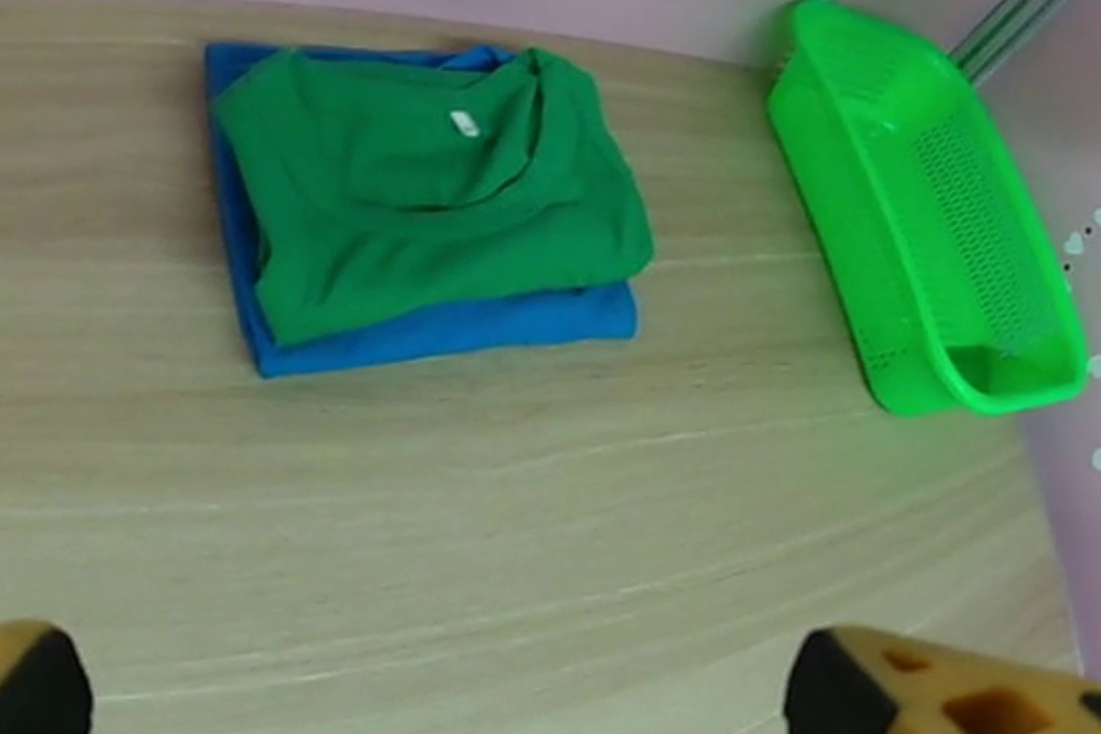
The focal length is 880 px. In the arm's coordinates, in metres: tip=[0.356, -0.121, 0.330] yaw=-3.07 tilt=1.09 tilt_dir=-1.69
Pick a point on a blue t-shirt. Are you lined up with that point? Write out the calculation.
Blue t-shirt: at (459, 330)
Going straight down, the gripper lands at: (184, 726)
Gap right in the image ≈ 0.124 m
Gap up in the image ≈ 0.217 m
Image right, in the arm's axes = (cos(yaw), sin(yaw)) = (cos(-3.07), sin(-3.07)) = (-0.997, -0.072)
Image up, in the arm's axes = (-sin(yaw), cos(yaw)) = (0.072, -0.997)
Move = gap right × image right + gap up × image up = 0.124 × (-0.997, -0.072) + 0.217 × (0.072, -0.997) = (-0.108, -0.225) m
New position = tip + move = (0.356, -0.121) + (-0.108, -0.225) = (0.248, -0.346) m
Length of the move = √((-0.108)² + (-0.225)²) = 0.250 m
Lined up (within 0.02 m)? 0.250 ≥ 0.02, so no
